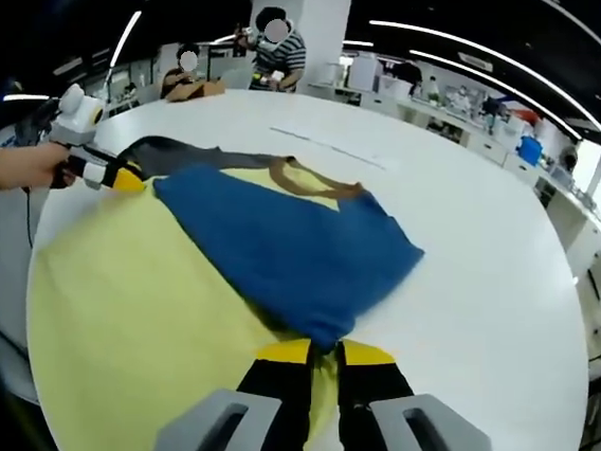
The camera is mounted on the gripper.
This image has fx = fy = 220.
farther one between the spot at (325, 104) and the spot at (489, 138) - The spot at (489, 138).
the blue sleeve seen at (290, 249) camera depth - 0.184 m.
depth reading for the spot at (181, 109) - 0.743 m.
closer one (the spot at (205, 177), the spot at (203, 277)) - The spot at (203, 277).
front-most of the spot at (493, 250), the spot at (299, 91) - The spot at (493, 250).
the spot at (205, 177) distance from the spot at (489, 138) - 2.242 m.
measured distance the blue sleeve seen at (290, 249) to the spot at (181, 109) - 0.896 m.
